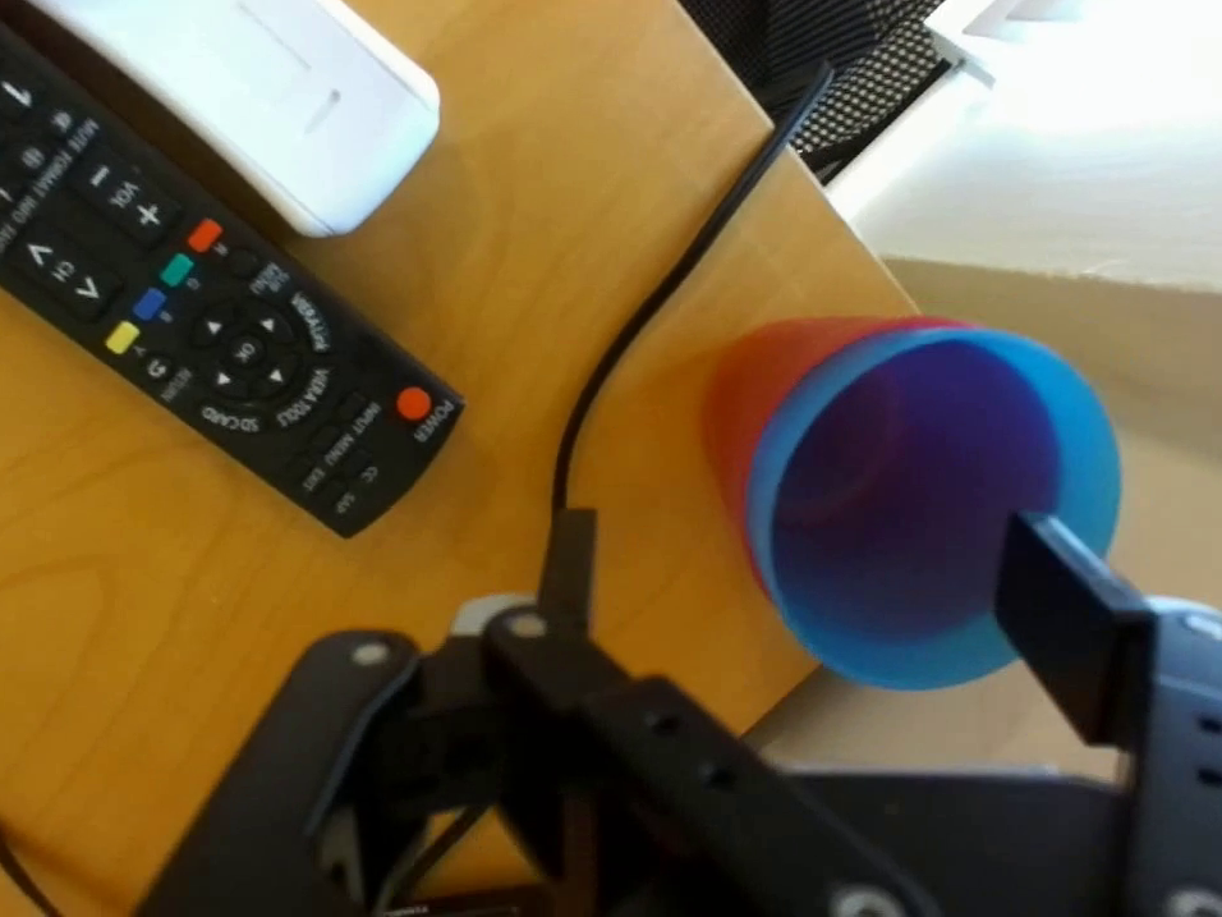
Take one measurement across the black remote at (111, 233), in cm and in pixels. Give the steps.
Real size ≈ 4.8 cm
Opposite edges: (48, 320), (166, 160)
Apparent size = √((166 - 48)² + (320 - 160)²) = 199 px
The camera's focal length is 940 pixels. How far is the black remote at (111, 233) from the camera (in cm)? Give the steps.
Depth = focal length · real size / apparent size = 940 · 4.8 / 199 = 22.7 cm
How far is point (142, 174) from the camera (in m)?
0.217
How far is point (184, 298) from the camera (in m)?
0.226
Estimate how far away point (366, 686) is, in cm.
10.5
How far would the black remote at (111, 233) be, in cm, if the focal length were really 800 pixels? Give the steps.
Depth = focal length · real size / apparent size = 800 · 4.8 / 199 = 19.3 cm
